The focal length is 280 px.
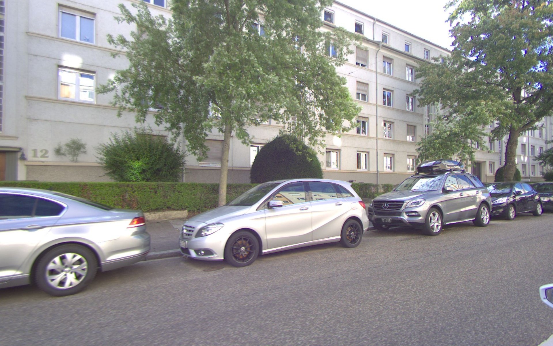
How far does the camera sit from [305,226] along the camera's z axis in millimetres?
5756

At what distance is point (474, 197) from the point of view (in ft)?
30.0

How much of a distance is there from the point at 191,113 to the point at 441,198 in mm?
8794

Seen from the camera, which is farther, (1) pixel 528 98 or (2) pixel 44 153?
(1) pixel 528 98

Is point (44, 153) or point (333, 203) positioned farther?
point (44, 153)

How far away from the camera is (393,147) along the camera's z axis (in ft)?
91.7

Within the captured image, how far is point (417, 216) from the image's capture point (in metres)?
7.63

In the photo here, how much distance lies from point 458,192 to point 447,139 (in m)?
11.2

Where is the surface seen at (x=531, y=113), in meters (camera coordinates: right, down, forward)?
(20.07, -4.67, 22.48)

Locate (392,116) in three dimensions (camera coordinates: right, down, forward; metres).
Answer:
(11.22, -5.56, 27.91)

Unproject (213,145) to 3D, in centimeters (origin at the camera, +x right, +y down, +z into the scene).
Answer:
(-426, -187, 1859)

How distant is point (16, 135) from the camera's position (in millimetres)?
13492

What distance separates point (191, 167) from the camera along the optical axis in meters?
17.5

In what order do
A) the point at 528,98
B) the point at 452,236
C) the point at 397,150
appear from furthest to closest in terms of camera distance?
1. the point at 397,150
2. the point at 528,98
3. the point at 452,236

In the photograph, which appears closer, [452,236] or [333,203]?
[333,203]

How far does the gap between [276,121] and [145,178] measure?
6.28 meters

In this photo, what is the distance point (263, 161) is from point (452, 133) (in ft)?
43.3

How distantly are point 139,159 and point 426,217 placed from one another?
10500 millimetres

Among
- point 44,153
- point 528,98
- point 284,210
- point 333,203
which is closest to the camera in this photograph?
point 284,210

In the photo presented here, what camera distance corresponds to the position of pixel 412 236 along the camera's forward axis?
7.59 meters

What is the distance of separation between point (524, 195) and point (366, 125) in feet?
51.0

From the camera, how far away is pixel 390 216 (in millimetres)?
7992

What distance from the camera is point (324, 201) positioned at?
6149 millimetres
